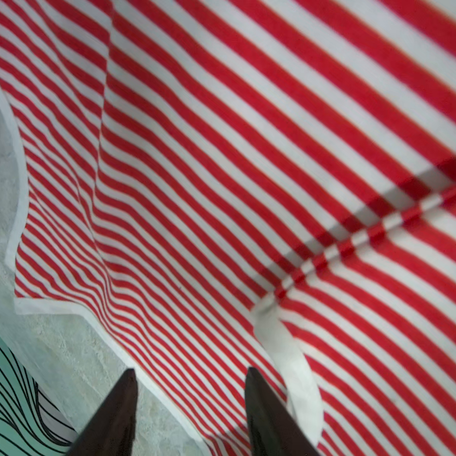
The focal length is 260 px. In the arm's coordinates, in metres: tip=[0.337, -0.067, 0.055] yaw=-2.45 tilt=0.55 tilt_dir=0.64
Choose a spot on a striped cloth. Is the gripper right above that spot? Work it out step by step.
Striped cloth: at (234, 132)
Where the gripper would land: (234, 305)
Error right in the picture ≈ -0.006 m
Error up in the picture ≈ 0.078 m
Picture right, in the arm's axes = (cos(yaw), sin(yaw)) = (cos(-2.45), sin(-2.45)) = (-0.770, -0.638)
Picture up, in the arm's axes = (-sin(yaw), cos(yaw)) = (0.638, -0.770)
Move = error right × picture right + error up × picture up = -0.006 × (-0.770, -0.638) + 0.078 × (0.638, -0.770) = (0.054, -0.056) m
Goal = tip + move = (0.337, -0.067) + (0.054, -0.056) = (0.391, -0.123) m
Length of the move = √(0.054² + (-0.056)²) = 0.078 m
Lined up (within 0.02 m)? 0.078 ≥ 0.02, so no
